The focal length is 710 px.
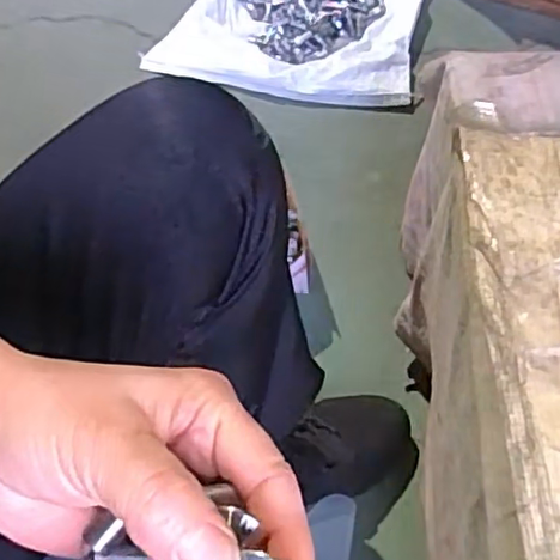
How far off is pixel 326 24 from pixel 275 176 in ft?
2.349

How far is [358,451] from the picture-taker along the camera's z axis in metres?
0.673

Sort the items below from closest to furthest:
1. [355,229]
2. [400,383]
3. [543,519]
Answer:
1. [543,519]
2. [400,383]
3. [355,229]

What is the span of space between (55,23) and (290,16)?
14.94 inches

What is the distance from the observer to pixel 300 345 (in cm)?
56.7

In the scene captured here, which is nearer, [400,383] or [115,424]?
[115,424]

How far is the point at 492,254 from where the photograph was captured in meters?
0.460

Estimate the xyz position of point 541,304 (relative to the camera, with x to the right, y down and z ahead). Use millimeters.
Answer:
(160, 14, 432)

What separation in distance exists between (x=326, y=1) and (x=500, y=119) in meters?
0.625

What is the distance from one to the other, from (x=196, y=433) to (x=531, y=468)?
22.7 cm

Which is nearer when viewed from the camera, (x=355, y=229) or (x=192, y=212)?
(x=192, y=212)

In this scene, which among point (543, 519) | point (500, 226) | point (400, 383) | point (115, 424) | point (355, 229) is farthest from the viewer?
point (355, 229)

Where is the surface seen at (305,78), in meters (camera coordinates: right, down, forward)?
(0.037, -0.287, 0.997)

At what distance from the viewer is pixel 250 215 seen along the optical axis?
40.1 centimetres

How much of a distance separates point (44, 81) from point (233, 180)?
2.602ft

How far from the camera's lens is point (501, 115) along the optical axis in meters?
0.536

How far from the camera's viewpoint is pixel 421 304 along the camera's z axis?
2.161 feet

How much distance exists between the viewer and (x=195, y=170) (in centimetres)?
37.9

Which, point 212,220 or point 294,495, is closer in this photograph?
point 294,495

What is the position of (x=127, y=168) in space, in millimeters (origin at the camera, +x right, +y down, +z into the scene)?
(-82, -61, 382)

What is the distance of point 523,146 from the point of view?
1.663 ft

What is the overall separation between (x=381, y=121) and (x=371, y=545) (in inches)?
21.90

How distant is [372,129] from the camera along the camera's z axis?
962 mm
